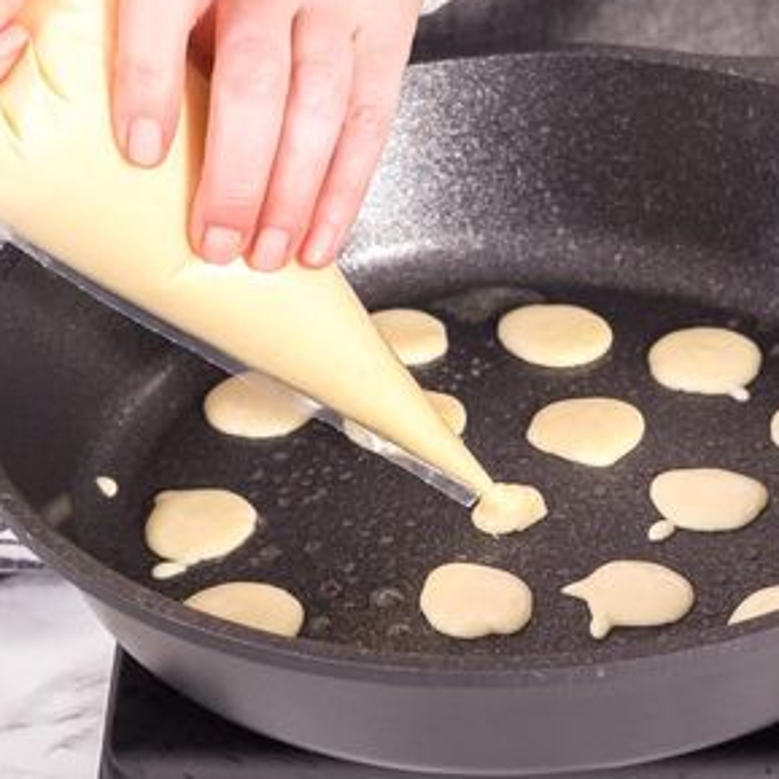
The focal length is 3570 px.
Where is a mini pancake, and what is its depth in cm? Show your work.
Position in the image: (553, 335)
Edge pixels: (497, 330), (610, 338)
Size in the image = sqrt((610 - 497)^2 + (338 - 330)^2) = 113 px
Actual size: about 3.5 cm
Depth = focal length * actual size / size in the image = 3570 * 3.5 / 113 = 110.6 cm
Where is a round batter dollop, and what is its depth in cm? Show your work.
Position in the image: (632, 597)
Edge pixels: (564, 594), (691, 594)
Size in the image = 691 - 564 = 127 px
Actual size: about 3.4 cm
Depth = focal length * actual size / size in the image = 3570 * 3.4 / 127 = 95.6 cm
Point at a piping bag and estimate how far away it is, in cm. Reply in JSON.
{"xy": [144, 211], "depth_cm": 92.3}
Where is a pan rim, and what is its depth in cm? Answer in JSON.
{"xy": [615, 656], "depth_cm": 83.2}
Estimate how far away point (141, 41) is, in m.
0.888
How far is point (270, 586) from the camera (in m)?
0.979
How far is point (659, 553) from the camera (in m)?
0.989
